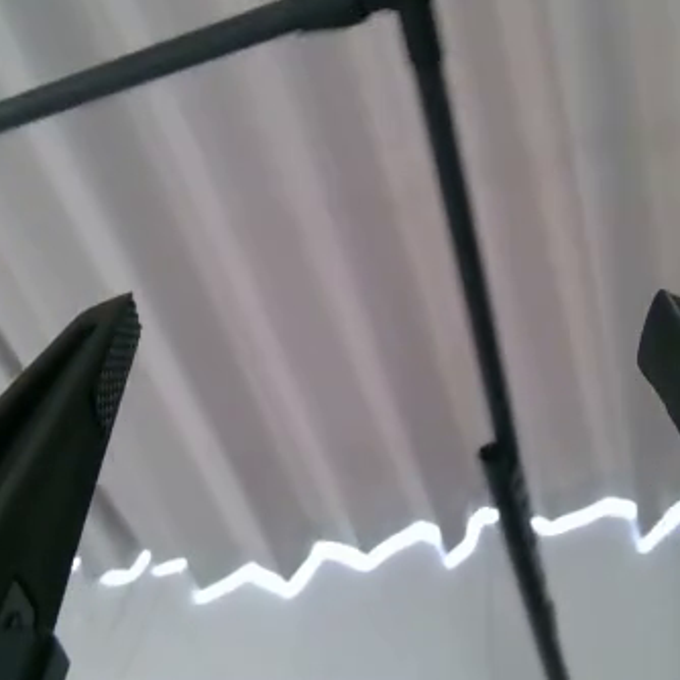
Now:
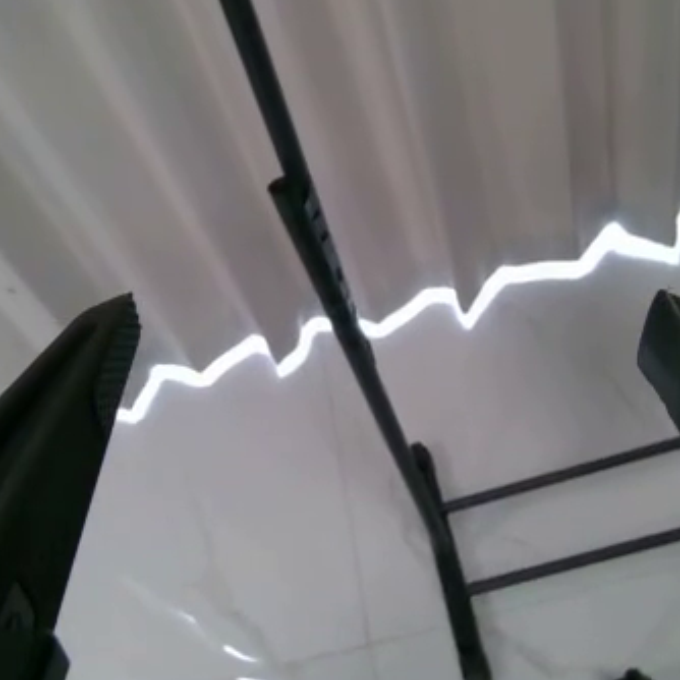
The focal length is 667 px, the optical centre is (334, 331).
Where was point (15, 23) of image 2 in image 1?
[267, 243]
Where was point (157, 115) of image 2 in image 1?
[369, 325]
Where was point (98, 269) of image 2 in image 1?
[292, 454]
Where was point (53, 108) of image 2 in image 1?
[282, 311]
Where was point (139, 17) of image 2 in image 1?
[370, 246]
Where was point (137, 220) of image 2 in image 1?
[332, 412]
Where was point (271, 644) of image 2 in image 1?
out of view
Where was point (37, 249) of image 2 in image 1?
[240, 424]
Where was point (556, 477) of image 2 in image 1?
out of view
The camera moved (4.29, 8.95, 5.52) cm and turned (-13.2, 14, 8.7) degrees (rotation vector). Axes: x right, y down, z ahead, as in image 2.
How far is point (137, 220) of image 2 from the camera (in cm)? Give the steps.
Match in image 1: (332, 412)
Lens distortion: small
With the camera's turn undone = (332, 412) rotated by (13.2, -14, -8.7) degrees = (167, 270)
Disparity in y = 270 - 220 = 50 px
Pixels from centre = 270 - 331 = -61 px
Depth = (focal length * move down - pixels from centre * move ahead) / disparity = (667 * 8.95 - (-61) * 5.52) / 50 = (5969.65 - (-336.72)) / 50 = 6306.37 / 50 = 126.1 cm
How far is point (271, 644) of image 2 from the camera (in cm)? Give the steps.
Match in image 1: out of view, so can't triangulate
Depth ≈ 103.0 cm
